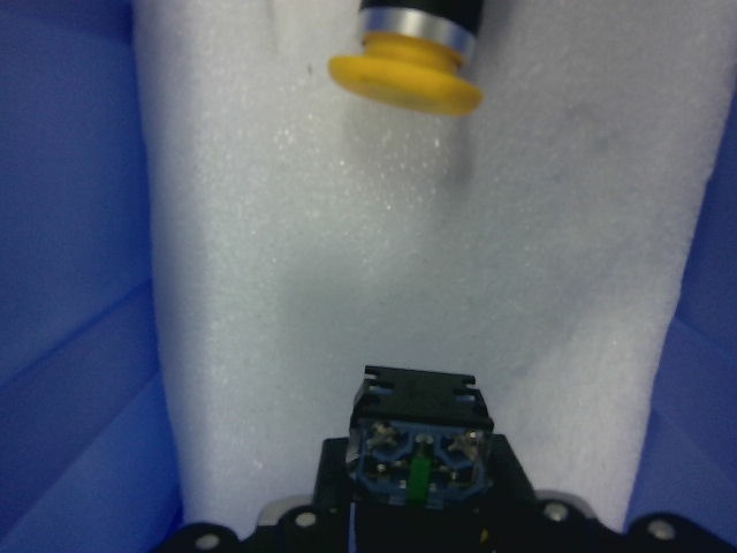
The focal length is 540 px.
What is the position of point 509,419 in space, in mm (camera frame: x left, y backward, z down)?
(-56, -227, 60)

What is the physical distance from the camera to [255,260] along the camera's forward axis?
0.683 feet

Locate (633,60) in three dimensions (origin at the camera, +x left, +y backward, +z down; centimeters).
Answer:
(-8.8, -18.4, -7.4)

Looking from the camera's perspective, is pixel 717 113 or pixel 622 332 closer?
pixel 717 113

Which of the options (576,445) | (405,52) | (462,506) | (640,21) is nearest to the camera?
(462,506)

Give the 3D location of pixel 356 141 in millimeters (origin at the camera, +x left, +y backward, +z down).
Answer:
(8, -194, -49)

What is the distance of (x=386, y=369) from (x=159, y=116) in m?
0.120

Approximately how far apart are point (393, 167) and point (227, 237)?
0.225 feet

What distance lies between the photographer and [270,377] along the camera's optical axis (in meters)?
0.225

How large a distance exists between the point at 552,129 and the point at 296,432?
159mm

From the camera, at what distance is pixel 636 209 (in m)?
0.199

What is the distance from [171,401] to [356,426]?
0.391 ft

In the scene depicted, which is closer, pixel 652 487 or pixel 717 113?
pixel 717 113

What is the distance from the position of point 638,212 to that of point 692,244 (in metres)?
0.025

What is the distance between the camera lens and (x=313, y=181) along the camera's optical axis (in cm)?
19.8

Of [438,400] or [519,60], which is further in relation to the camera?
[519,60]

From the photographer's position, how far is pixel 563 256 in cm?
20.5

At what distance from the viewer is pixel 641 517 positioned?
11.3 centimetres

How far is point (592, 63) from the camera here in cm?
18.4

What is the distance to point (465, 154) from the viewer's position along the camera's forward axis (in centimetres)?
19.4

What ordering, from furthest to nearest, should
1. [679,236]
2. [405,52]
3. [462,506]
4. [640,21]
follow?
[679,236]
[640,21]
[405,52]
[462,506]

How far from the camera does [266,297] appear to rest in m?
0.214

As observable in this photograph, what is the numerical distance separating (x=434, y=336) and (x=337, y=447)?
7.7cm
